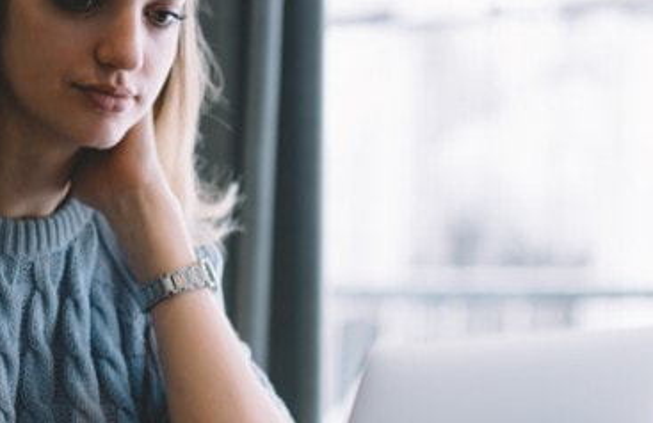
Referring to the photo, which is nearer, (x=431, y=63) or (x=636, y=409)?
(x=636, y=409)

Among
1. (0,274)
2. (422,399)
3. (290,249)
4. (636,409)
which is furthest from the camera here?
(290,249)

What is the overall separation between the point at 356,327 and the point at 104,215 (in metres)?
1.42

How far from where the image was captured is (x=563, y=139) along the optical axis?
9.21ft

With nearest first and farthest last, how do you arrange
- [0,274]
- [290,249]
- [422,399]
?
[422,399]
[0,274]
[290,249]

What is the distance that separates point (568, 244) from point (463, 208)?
23cm

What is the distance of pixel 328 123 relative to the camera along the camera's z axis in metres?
3.06

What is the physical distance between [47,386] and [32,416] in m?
0.03

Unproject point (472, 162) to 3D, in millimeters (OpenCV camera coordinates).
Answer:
(260, -87, 2957)

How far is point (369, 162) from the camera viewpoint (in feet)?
10.1

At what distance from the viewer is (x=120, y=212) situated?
1.71 metres

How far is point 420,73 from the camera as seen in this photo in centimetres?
303

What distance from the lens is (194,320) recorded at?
165 cm

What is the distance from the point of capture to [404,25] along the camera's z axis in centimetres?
304

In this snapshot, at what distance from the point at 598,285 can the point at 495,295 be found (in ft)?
0.72

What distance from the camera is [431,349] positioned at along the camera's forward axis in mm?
941

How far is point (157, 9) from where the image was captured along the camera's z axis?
1641mm

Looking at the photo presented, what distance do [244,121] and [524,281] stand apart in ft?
1.90

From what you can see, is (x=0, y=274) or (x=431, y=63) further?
(x=431, y=63)

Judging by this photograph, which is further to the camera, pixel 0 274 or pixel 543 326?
pixel 543 326

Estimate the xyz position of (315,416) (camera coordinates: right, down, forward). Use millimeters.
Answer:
(-18, 342, 2745)

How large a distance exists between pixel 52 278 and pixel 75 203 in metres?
0.10

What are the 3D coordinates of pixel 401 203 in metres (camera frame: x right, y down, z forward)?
(0.14, -0.01, 3.07)
